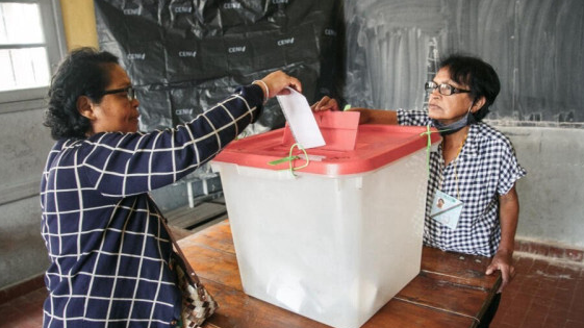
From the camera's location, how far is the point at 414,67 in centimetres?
317

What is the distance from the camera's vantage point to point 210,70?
11.4 ft

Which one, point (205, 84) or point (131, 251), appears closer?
point (131, 251)

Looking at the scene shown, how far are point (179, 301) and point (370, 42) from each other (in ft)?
9.18

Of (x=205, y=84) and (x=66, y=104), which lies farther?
(x=205, y=84)

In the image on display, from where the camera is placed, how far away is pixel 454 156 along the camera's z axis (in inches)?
56.8

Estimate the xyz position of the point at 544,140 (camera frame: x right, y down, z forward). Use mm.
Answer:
(1713, -162, 2874)

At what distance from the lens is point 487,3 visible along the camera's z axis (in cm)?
282

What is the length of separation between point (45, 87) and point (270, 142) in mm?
2514

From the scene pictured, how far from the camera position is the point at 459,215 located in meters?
1.37

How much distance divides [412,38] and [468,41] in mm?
395

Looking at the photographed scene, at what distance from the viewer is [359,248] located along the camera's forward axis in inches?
35.9

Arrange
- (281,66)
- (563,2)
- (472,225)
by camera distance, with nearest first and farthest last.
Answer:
1. (472,225)
2. (563,2)
3. (281,66)

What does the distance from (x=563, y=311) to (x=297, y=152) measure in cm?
227

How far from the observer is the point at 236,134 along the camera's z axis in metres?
0.97

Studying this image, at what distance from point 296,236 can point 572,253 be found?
2782 mm

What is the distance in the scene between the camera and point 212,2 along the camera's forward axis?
11.2 feet

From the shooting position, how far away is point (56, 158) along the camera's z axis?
993 mm

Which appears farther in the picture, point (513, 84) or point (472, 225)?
point (513, 84)

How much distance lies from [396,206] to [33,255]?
2.95 metres

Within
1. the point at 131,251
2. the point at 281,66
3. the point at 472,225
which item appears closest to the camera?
the point at 131,251

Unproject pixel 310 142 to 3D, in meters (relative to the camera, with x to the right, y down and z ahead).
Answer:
(0.05, -0.05, 1.04)

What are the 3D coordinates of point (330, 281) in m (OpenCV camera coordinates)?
(0.09, 0.27, 0.96)
